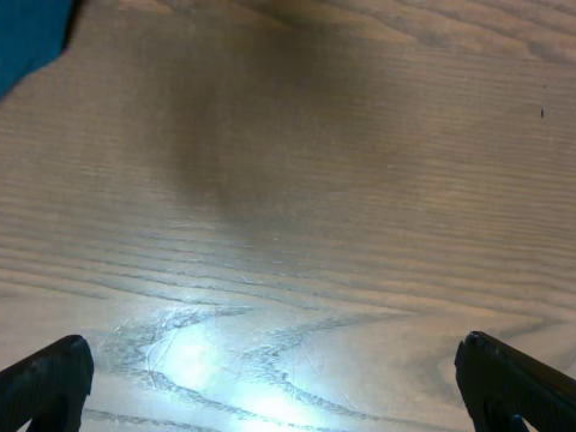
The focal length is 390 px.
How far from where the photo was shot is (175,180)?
23.9 centimetres

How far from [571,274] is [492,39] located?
17.6 centimetres

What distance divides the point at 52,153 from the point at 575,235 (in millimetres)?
355

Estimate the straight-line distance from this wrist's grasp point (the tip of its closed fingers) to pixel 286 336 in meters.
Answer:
0.165

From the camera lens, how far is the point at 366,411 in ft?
0.868

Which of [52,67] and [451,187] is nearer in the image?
[52,67]

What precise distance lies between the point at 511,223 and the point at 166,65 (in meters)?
0.253

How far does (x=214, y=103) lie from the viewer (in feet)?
0.789

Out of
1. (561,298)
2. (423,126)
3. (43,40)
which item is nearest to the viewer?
(43,40)

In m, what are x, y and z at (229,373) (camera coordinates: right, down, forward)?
(-0.038, 0.102, 0.249)

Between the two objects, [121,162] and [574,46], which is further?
[574,46]

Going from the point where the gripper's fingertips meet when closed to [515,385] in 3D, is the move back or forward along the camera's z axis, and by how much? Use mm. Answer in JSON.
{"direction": "back", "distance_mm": 22}

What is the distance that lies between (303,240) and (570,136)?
0.205 m

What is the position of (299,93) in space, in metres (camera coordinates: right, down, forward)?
(0.007, -0.078, 0.249)

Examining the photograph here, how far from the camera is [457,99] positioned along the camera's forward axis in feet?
0.870

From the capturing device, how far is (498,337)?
277 mm

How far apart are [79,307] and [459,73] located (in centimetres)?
28.8

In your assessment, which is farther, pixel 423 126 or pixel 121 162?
pixel 423 126

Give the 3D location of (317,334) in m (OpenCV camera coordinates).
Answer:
(0.019, 0.078, 0.257)

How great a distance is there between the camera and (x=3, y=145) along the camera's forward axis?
22.3 centimetres

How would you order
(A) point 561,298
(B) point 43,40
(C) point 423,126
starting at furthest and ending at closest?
(A) point 561,298, (C) point 423,126, (B) point 43,40

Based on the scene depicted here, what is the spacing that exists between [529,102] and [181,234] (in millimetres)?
253

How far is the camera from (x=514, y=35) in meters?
0.269

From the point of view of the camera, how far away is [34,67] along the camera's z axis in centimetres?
22.1

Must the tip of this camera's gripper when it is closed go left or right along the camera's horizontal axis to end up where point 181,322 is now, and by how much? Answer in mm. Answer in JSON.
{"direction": "left", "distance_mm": 63}

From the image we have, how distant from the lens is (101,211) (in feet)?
0.764

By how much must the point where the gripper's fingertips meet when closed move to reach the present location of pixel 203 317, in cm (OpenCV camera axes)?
(-5.0, 3.0, 15.0)
